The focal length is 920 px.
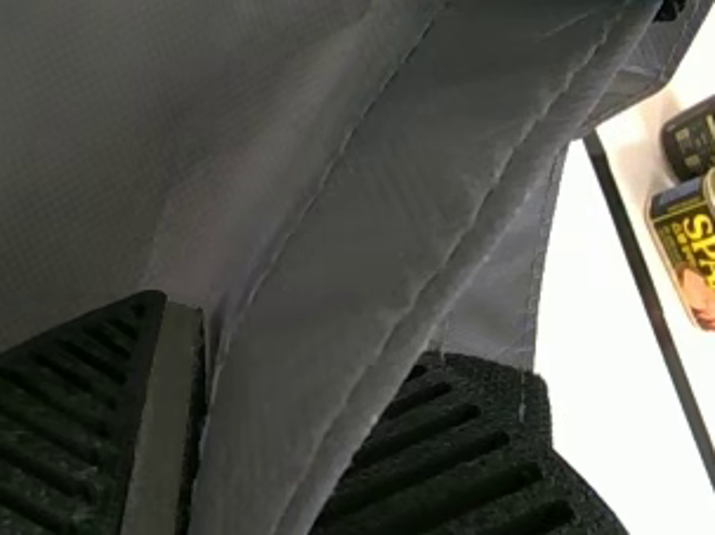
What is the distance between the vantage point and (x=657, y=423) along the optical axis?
0.551 meters

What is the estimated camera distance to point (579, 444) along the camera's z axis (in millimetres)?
504

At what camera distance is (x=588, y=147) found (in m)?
0.588

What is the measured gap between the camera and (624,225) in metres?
0.587

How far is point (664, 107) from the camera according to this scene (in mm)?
659

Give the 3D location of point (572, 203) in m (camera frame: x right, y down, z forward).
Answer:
(0.127, -0.038, 0.561)

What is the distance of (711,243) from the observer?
22.66 inches

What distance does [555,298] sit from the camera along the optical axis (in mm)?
526

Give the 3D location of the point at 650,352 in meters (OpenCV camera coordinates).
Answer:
(0.174, 0.050, 0.567)

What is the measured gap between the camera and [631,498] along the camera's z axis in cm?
51.7

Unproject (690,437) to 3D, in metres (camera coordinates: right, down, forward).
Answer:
(0.197, 0.101, 0.567)

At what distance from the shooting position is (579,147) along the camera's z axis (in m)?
0.581
